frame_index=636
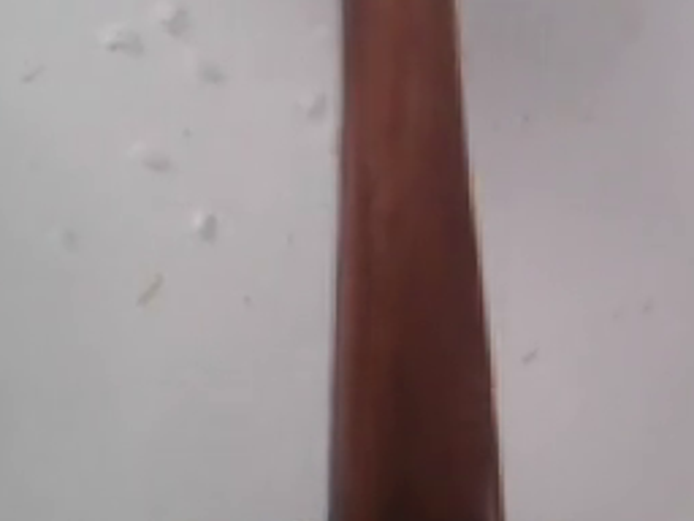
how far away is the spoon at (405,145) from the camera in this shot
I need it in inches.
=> Around 4.6 in.
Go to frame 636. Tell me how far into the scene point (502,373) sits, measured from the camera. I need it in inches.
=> Around 11.8 in.
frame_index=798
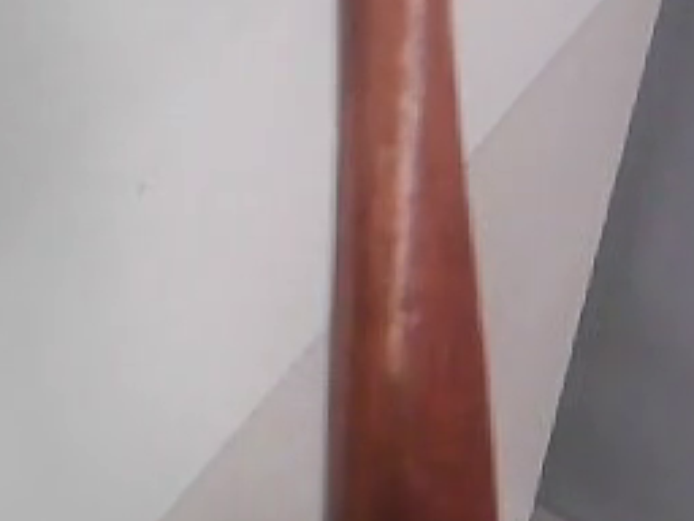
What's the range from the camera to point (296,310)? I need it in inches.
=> Around 19.2 in.
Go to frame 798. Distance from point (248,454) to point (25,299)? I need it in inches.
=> Around 7.8 in.
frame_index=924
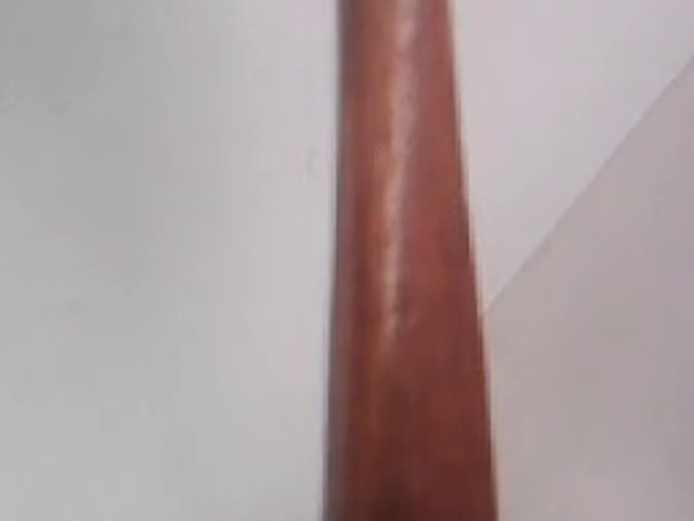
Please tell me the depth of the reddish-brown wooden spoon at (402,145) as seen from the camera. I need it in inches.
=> Around 4.5 in.
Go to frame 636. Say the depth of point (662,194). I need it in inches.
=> Around 12.5 in.
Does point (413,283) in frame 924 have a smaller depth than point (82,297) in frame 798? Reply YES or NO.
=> YES.
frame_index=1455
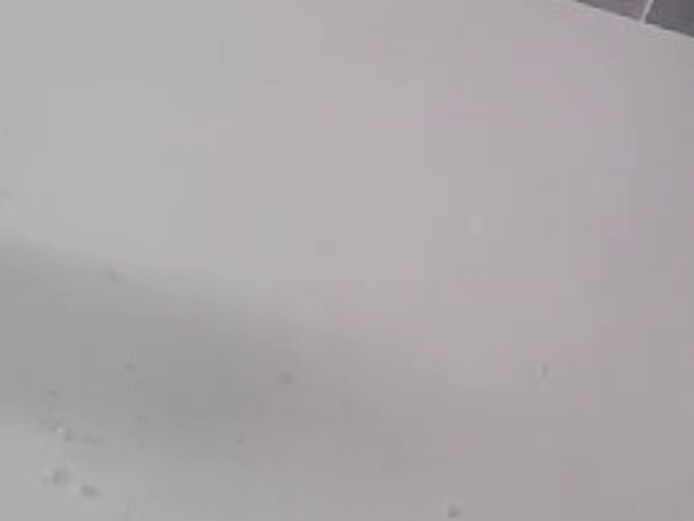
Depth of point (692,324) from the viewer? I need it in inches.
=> Around 20.0 in.
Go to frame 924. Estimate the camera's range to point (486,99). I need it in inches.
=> Around 17.7 in.
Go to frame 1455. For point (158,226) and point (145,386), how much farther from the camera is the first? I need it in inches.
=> Around 2.9 in.
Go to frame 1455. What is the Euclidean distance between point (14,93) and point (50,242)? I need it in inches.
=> Around 3.9 in.
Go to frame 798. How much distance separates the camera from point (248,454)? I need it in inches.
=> Around 20.5 in.
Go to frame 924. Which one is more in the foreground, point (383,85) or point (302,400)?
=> Point (383,85).
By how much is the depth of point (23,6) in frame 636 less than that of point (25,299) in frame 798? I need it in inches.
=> 4.5 in.
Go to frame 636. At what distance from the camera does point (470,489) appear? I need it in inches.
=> Around 4.4 in.
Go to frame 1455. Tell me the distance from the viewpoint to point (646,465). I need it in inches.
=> Around 16.8 in.
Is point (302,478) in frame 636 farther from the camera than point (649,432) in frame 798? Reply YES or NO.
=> NO.
